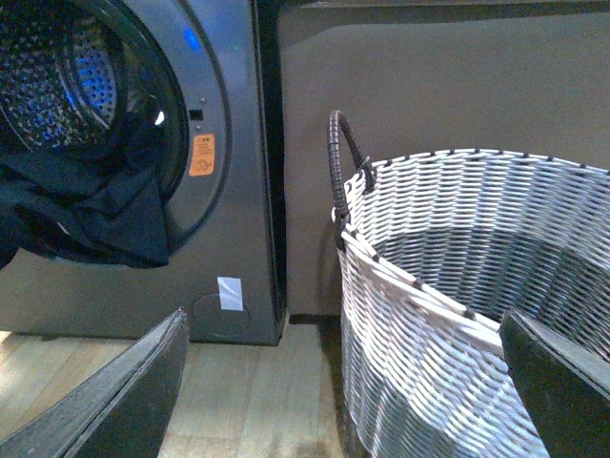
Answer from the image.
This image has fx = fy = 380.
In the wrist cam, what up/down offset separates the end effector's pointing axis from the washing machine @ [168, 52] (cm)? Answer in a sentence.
To line the gripper up with the washing machine in its own frame, it must move 3.6 cm up.
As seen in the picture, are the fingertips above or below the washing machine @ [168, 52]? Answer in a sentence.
In the picture, the fingertips are below the washing machine @ [168, 52].
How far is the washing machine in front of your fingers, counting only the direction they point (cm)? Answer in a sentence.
The forward offset of the washing machine from the gripper's fingertips along the tool axis is 36.1 cm.
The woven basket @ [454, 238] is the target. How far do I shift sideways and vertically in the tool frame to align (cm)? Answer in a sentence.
In the gripper's own frame, pointing the fingers straight at the woven basket @ [454, 238] calls for a shift of 18.1 cm right and 17.8 cm down.
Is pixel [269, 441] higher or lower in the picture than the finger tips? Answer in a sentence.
In the picture, pixel [269, 441] appears lower than the finger tips.
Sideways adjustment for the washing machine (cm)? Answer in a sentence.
The lateral move that lines the hand up with the washing machine is 15.3 cm left.
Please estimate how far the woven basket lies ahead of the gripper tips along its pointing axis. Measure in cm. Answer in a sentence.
Moving straight along its axis, the tool tip reaches the level of the woven basket after 34.2 cm.
